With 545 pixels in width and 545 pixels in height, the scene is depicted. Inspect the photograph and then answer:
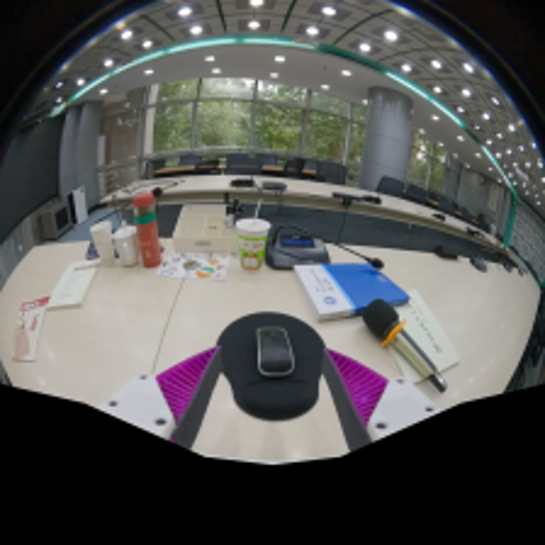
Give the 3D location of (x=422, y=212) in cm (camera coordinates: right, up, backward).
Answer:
(180.1, 71.1, -202.8)

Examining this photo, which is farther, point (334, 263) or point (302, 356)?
point (334, 263)

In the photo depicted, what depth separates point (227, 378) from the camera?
0.321 metres

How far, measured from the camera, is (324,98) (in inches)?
156.85

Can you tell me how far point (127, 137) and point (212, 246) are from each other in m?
5.418

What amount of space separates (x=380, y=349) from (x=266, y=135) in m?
5.383

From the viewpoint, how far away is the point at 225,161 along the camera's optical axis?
180.83 inches

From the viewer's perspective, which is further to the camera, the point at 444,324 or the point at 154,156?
the point at 154,156

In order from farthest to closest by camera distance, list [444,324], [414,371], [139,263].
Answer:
[139,263], [444,324], [414,371]

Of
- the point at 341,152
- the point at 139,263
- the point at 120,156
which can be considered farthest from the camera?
the point at 341,152

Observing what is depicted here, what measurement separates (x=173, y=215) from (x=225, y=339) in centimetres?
227.4

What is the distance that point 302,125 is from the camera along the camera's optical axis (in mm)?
4401

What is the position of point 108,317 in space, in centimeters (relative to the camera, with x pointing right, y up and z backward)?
(-39.0, -10.8, -38.1)

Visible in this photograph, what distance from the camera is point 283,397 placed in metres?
0.290

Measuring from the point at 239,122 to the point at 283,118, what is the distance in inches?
42.62

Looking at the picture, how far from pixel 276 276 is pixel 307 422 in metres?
0.406

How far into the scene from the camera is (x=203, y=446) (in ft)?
0.686

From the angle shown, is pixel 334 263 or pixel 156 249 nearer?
pixel 156 249

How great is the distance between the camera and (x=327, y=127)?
14.722 ft

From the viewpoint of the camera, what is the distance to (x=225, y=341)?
38.6 centimetres

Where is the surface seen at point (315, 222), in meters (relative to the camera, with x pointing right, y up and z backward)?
(0.481, 0.561, -2.357)

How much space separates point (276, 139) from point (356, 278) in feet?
16.905

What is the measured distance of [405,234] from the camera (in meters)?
2.587
